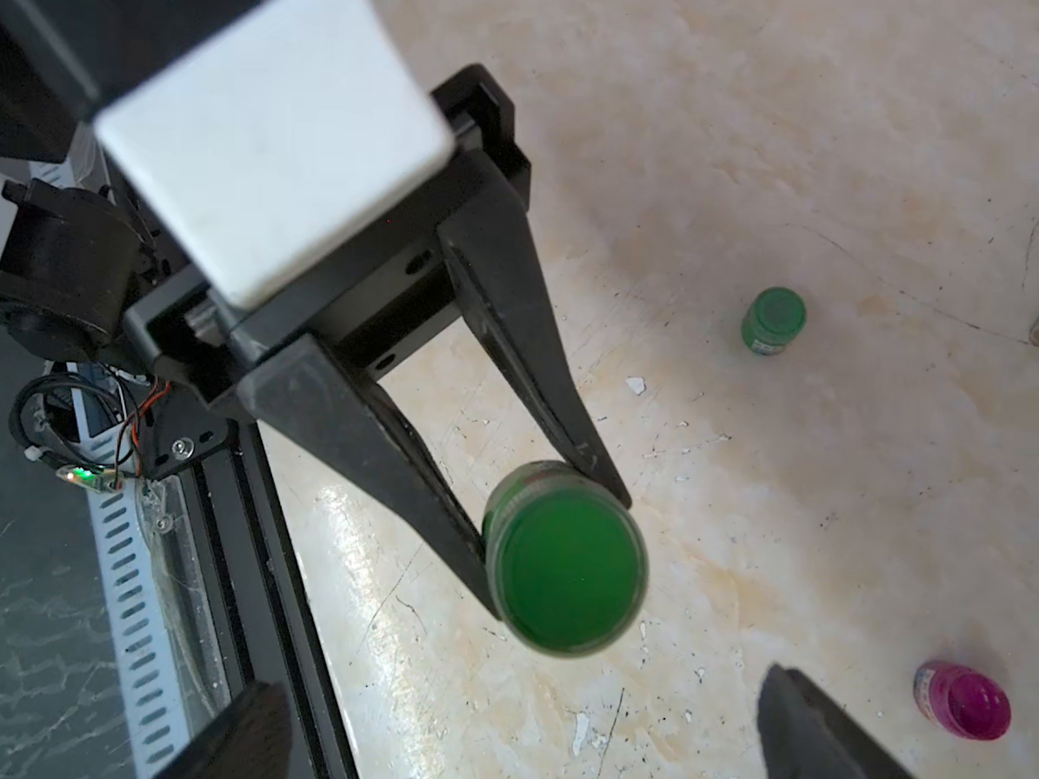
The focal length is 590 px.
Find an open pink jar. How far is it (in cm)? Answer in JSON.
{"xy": [962, 701], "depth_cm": 31.2}
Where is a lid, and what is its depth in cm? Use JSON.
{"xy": [564, 572], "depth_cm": 12.3}
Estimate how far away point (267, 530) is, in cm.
41.1
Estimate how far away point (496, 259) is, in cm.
13.1
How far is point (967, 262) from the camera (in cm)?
40.2
